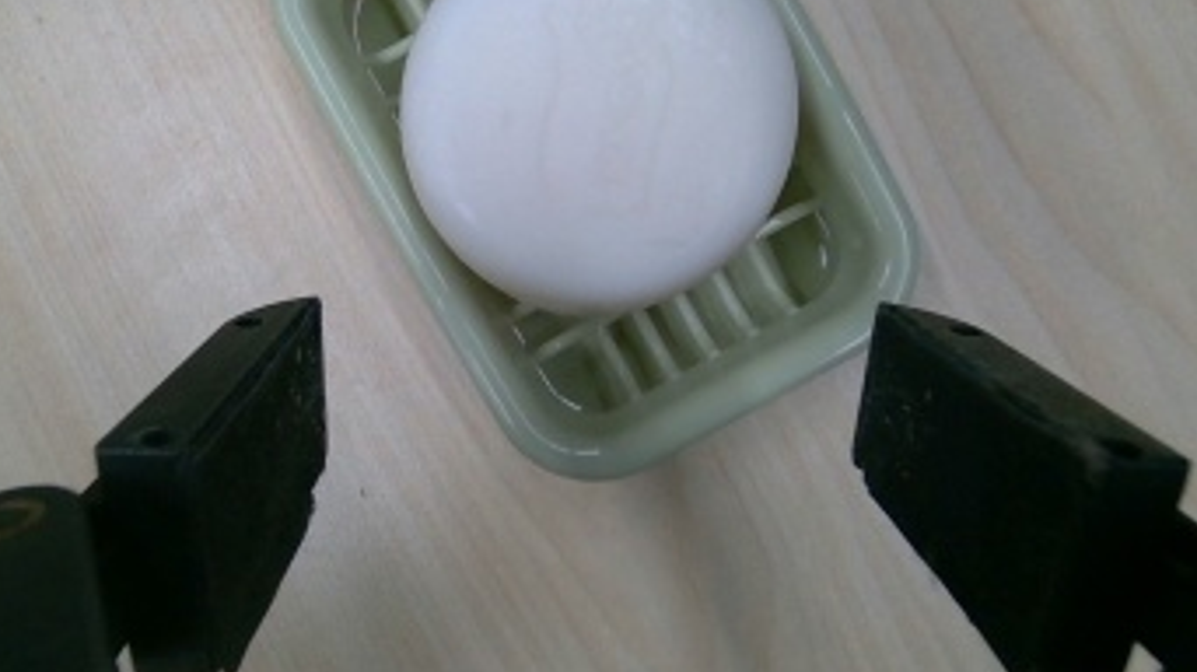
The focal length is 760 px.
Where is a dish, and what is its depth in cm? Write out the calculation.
Location: (859, 218)
Opposite edges: (392, 232), (799, 6)
Span in pixels = sqrt((799 - 392)**2 + (232 - 6)**2) = 466 px
Real span ~ 8.5 cm
Depth = focal length * real span / span in pixels = 760 * 8.5 / 466 = 13.9 cm
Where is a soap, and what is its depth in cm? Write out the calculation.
Location: (600, 106)
Opposite edges: (426, 207), (772, 10)
Span in pixels = sqrt((772 - 426)**2 + (207 - 10)**2) = 398 px
Real span ~ 6.3 cm
Depth = focal length * real span / span in pixels = 760 * 6.3 / 398 = 12.0 cm
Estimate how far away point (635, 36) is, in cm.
11.6
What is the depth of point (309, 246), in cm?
17.6
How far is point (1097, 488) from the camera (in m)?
0.062
